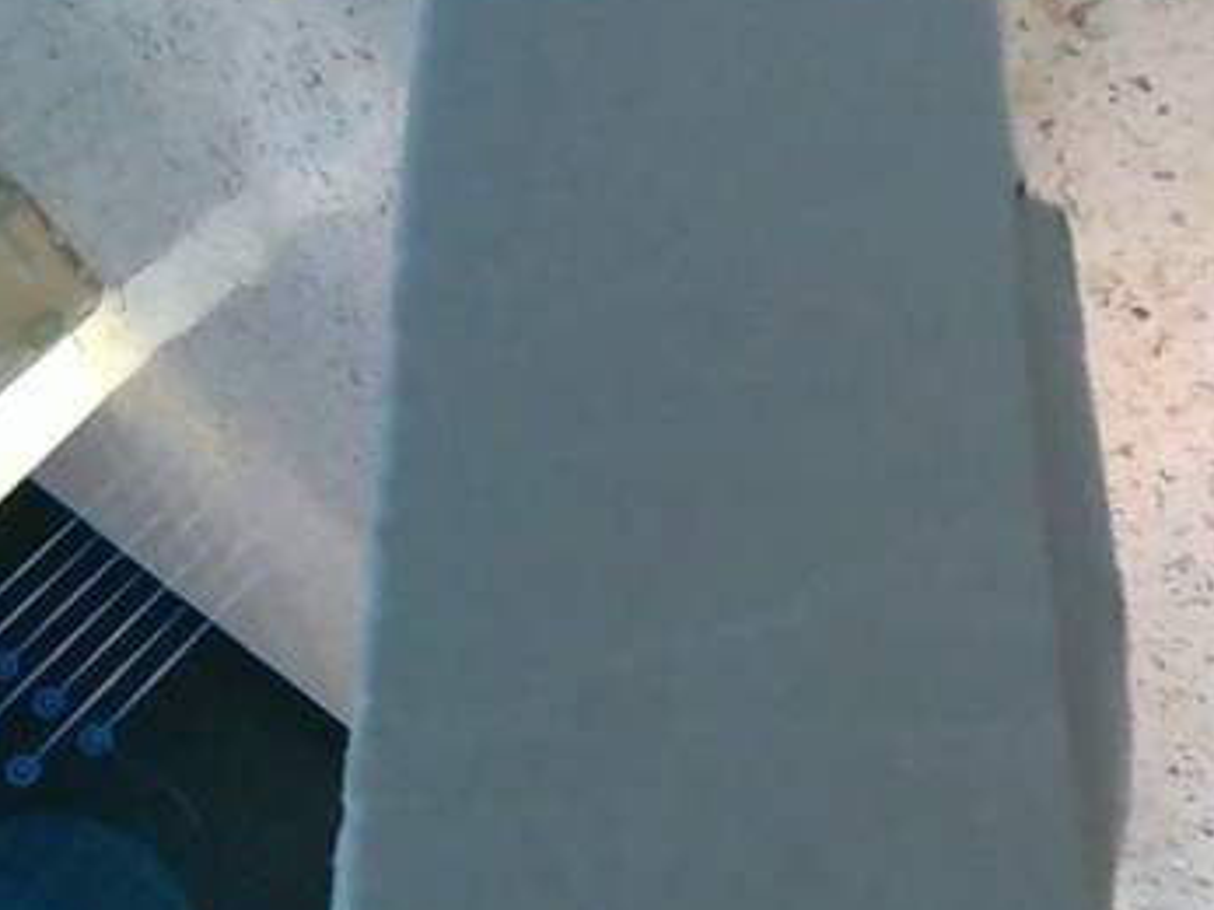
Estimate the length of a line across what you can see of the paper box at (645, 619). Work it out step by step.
Actual size ~ 3.2 cm
Endpoints: (365, 619), (1117, 619)
Size in the image = 1117 - 365 = 752 px
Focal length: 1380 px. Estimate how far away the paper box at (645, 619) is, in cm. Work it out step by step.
Depth = focal length * actual size / size in the image = 1380 * 3.2 / 752 = 5.9 cm
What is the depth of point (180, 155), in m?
0.30
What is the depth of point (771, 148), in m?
0.06
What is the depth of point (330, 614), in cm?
57.6
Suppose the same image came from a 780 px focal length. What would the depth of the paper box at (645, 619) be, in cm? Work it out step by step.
Depth = focal length * actual size / size in the image = 780 * 3.2 / 752 = 3.3 cm
